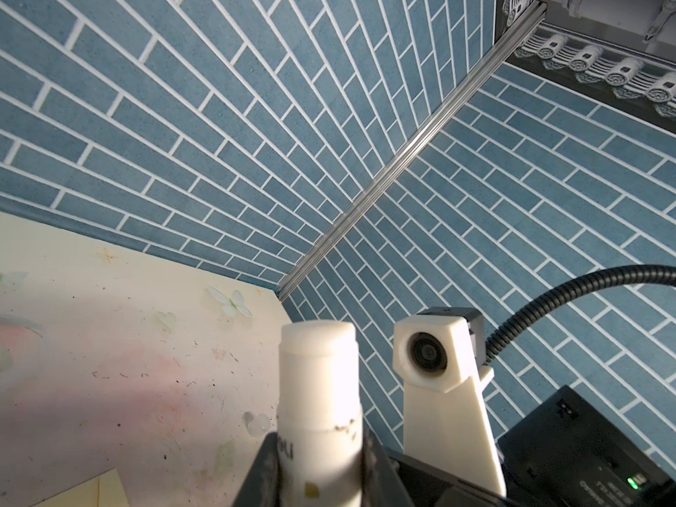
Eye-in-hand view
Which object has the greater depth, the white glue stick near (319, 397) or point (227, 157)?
point (227, 157)

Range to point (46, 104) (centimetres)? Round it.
35 cm

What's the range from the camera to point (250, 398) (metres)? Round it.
0.47 m

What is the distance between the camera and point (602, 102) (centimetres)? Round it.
67 cm

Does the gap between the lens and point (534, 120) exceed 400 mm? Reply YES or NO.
YES

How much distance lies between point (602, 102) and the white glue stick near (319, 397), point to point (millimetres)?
875 mm

